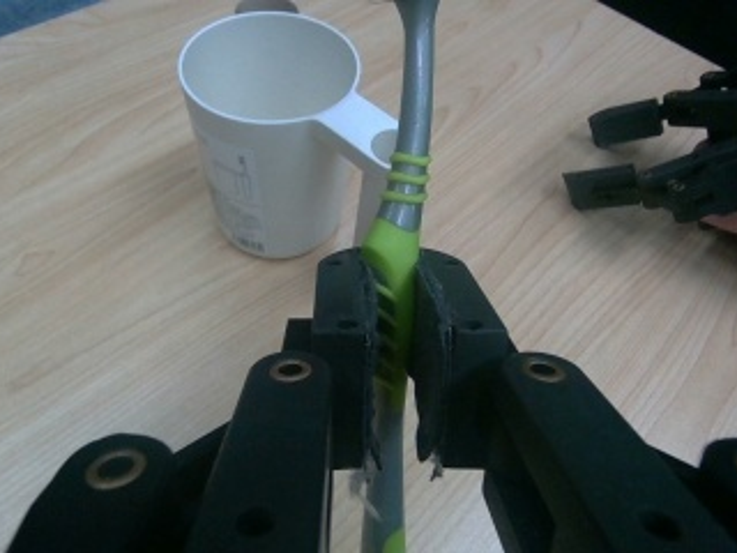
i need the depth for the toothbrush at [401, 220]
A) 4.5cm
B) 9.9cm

B

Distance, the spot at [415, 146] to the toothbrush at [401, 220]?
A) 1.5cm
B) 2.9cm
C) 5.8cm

A

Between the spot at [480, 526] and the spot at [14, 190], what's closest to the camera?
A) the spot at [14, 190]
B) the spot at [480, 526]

B

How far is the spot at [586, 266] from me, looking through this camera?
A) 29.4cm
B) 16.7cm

A

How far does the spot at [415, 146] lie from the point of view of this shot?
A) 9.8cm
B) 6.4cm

A

